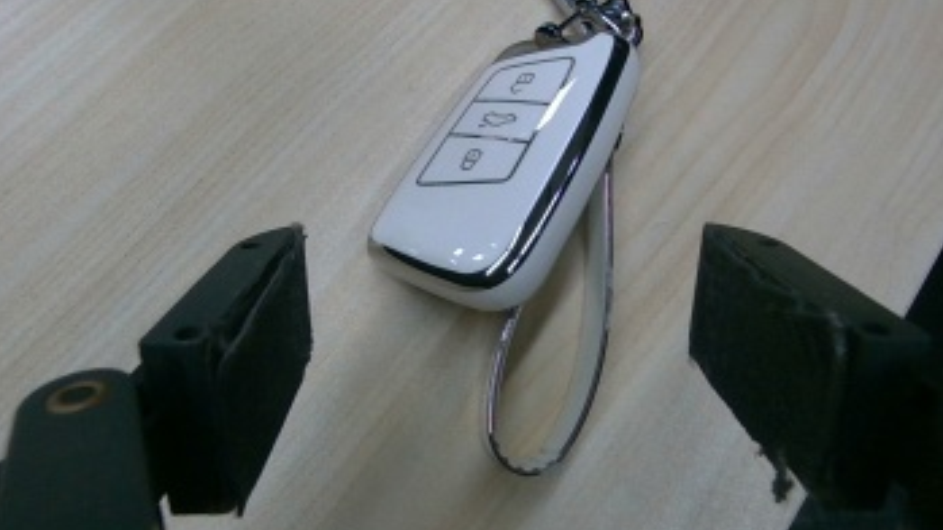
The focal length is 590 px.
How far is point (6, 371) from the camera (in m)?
0.13
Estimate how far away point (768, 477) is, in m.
0.12
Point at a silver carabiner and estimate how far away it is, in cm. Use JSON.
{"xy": [590, 12], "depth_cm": 15.1}
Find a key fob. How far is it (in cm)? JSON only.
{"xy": [487, 204], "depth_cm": 11.7}
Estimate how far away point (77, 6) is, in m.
0.15
